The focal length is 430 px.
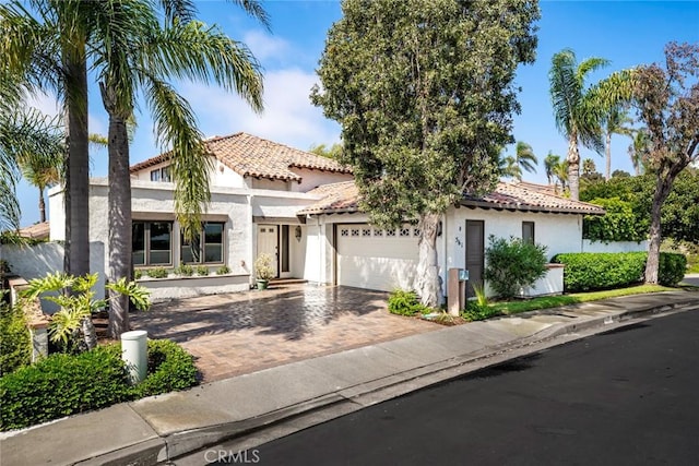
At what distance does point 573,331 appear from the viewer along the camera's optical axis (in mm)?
11273

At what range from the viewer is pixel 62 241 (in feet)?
39.7

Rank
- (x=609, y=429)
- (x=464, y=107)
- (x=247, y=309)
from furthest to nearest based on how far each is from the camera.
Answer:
(x=247, y=309) → (x=464, y=107) → (x=609, y=429)

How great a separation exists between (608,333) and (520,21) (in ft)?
26.9

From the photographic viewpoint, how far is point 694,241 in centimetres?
2117

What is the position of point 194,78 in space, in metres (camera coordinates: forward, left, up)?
(7.96, 2.87, 2.88)

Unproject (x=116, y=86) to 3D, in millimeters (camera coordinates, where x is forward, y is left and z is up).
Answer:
(7016, 3814, 2394)

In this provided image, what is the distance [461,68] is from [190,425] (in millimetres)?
9136

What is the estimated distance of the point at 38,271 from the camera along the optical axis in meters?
11.6

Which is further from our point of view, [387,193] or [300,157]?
[300,157]

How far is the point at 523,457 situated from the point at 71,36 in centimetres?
849

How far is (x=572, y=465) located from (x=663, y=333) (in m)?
8.57

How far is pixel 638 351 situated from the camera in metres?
9.12

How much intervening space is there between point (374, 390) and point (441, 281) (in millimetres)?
6776

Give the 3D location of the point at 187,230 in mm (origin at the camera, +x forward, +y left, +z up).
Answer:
(9586, 3625, 49)

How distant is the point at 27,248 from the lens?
11531mm

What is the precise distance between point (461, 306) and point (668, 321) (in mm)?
6382

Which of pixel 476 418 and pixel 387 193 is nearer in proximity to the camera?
pixel 476 418

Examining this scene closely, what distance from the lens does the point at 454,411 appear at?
6.02 m

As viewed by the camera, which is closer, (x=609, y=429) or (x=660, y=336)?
(x=609, y=429)

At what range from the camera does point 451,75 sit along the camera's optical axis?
1028 centimetres

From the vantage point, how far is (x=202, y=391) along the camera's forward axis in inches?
255

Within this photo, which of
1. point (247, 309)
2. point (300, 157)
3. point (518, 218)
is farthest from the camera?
point (300, 157)
